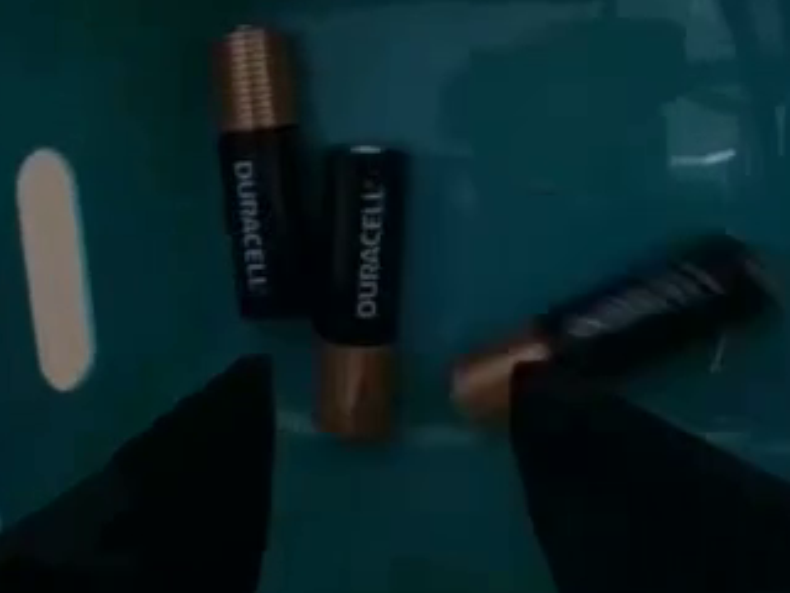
- Gripper needs to face the teal tray at (x=512, y=122). What's the shift across and up/down?
- 2.1 cm right and 3.1 cm up, then it's aligned.
- What is the forward (approach-axis) distance from the jaw tips to the teal tray at (x=512, y=122)?
- About 3.1 cm, forward only.
